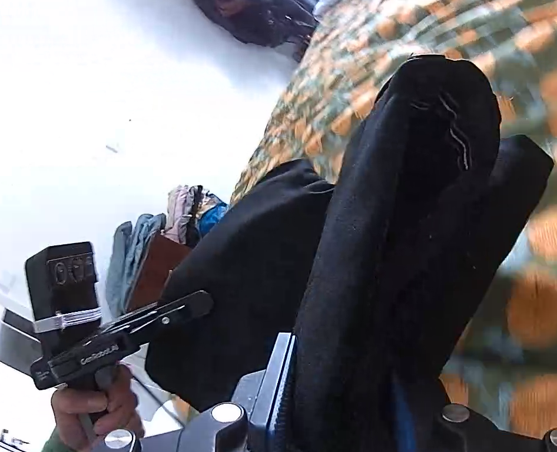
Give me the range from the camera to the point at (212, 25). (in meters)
2.35
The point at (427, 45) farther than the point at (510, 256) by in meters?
0.25
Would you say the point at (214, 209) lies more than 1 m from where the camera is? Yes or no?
yes
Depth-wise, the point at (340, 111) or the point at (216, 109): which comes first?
point at (340, 111)
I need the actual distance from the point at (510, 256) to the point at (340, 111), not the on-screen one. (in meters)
0.42
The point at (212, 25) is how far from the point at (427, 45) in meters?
2.35
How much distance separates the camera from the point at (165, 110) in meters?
2.15
